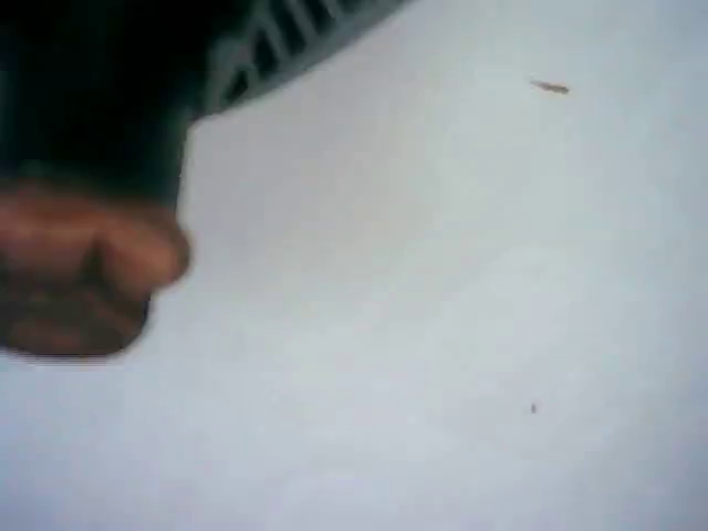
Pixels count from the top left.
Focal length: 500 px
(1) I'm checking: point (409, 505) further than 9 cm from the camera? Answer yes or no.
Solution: Yes.
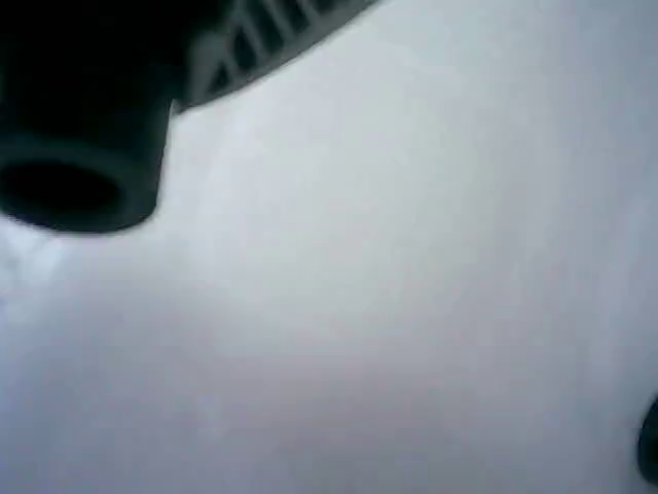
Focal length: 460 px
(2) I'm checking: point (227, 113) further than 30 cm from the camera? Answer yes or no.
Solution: No.
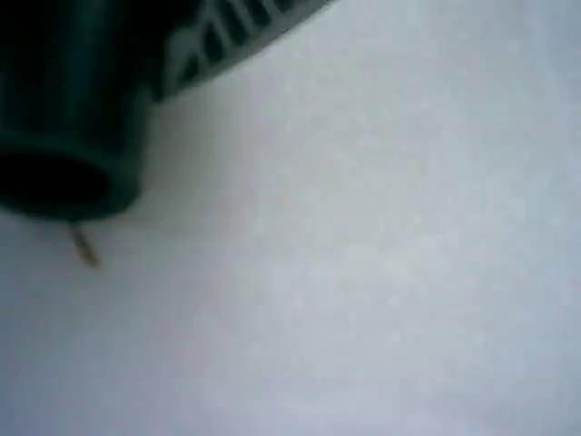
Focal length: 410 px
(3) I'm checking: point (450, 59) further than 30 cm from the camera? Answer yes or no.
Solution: No.
